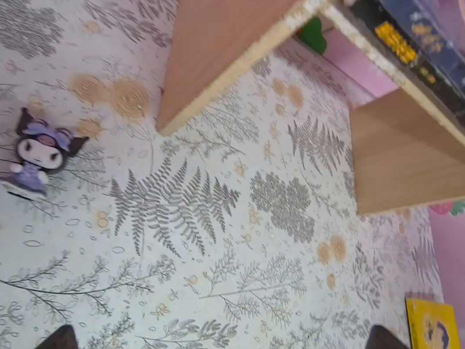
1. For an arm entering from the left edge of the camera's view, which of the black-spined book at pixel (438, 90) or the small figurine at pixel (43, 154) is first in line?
the small figurine
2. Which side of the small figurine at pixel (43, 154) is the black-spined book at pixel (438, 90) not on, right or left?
left
